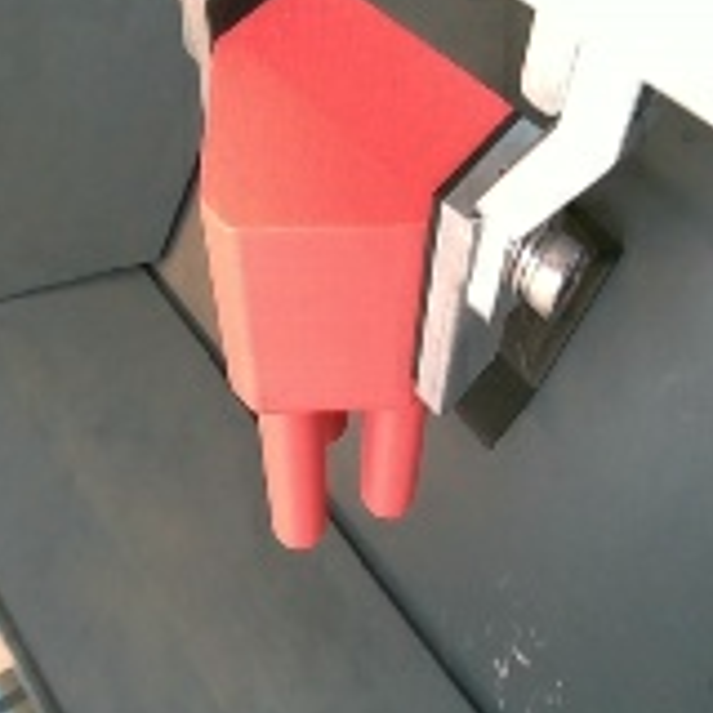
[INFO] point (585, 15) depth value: 77 mm
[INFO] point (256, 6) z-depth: 137 mm
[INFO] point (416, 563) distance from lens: 470 mm
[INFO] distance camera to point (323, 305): 121 mm
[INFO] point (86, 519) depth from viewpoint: 484 mm
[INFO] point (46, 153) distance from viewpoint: 506 mm
